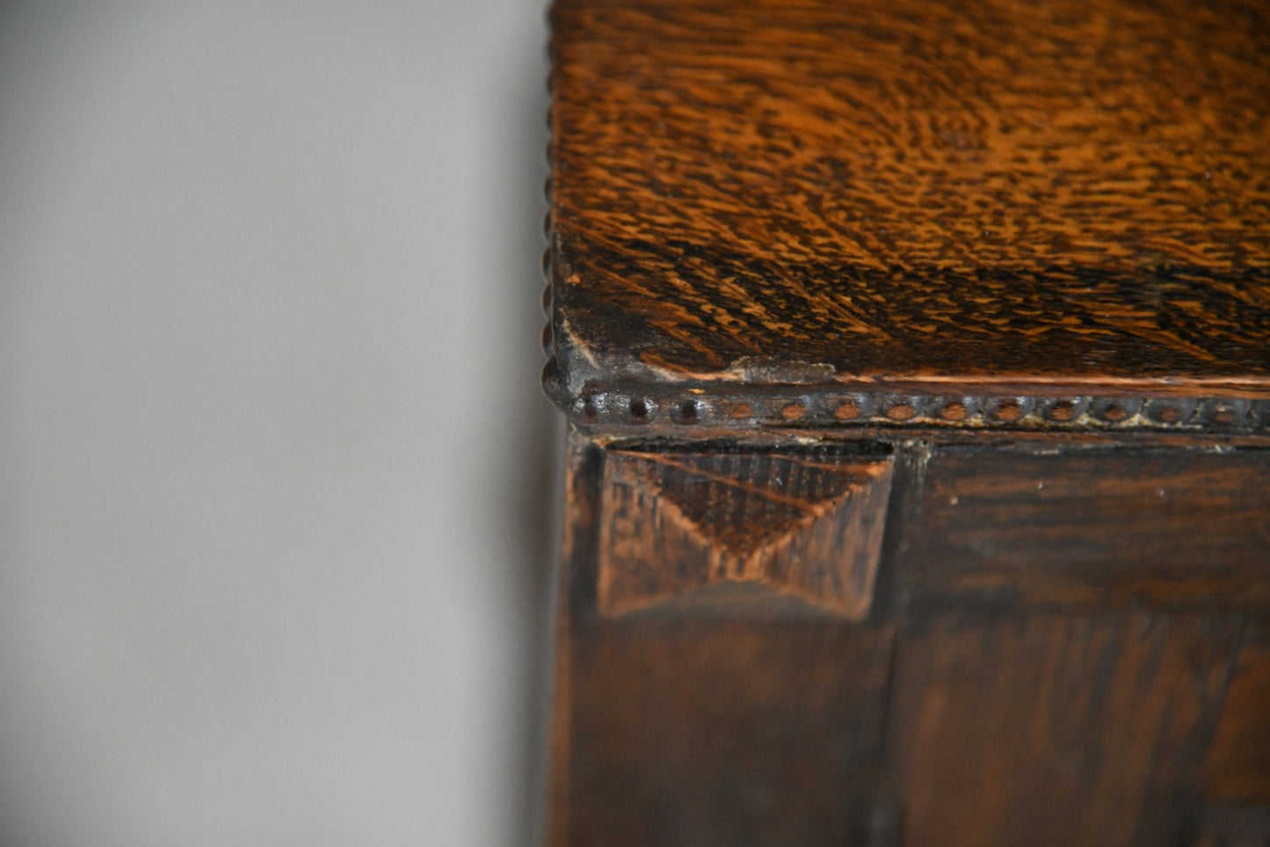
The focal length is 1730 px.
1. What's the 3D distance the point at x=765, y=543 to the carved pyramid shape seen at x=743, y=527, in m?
Going straight from the point at x=765, y=543 to the carved pyramid shape seen at x=743, y=527 covers 0.004 m.
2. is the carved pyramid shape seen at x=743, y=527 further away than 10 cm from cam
Yes.
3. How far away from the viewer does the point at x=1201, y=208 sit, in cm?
The point at x=1201, y=208 sits 26.8 cm from the camera.
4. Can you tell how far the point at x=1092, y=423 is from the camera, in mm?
The point at x=1092, y=423 sits 235 mm from the camera.
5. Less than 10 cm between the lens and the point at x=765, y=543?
No.
